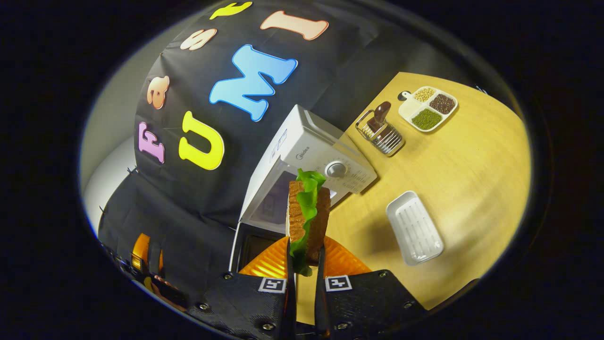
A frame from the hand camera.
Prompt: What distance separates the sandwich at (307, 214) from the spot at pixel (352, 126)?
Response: 57.3 centimetres

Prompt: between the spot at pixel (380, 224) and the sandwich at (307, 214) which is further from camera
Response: the spot at pixel (380, 224)

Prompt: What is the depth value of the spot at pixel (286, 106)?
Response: 57.3 centimetres

